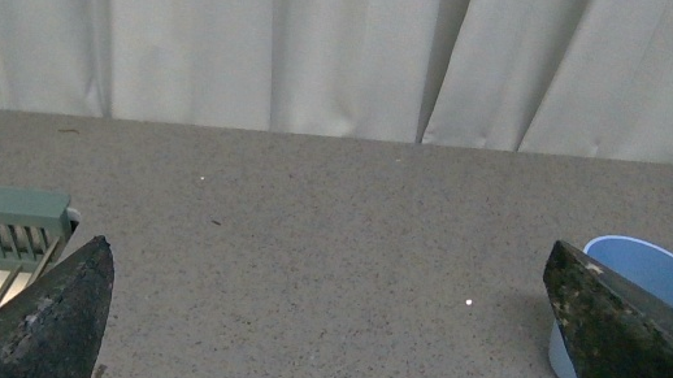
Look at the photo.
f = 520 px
<question>gap between jaw tips and the blue cup? No need to be exact.</question>
<answer>About 37cm.</answer>
